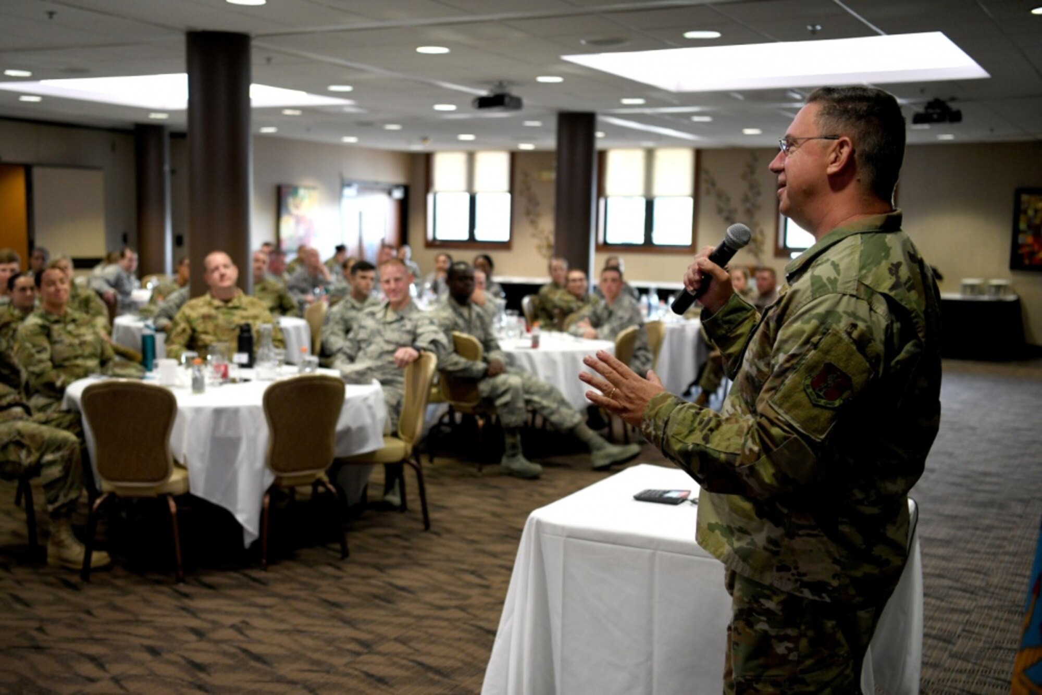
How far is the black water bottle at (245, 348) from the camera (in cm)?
629.3
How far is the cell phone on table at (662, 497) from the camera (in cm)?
319.5
